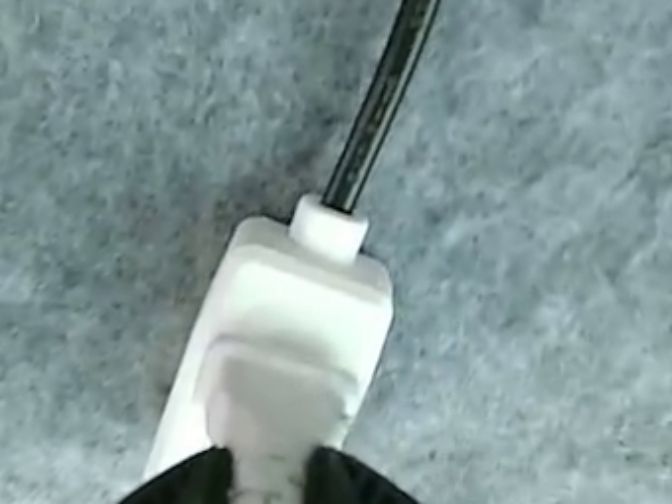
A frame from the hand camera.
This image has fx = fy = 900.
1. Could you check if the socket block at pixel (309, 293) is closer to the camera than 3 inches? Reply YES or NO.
NO.
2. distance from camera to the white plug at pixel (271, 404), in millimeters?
It's about 129 millimeters away.
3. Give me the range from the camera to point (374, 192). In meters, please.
Roughly 0.147 meters.
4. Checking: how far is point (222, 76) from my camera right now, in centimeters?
13.8 centimeters.
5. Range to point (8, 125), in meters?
Roughly 0.140 meters.
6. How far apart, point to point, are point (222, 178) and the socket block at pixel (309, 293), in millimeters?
The distance is about 26 millimeters.
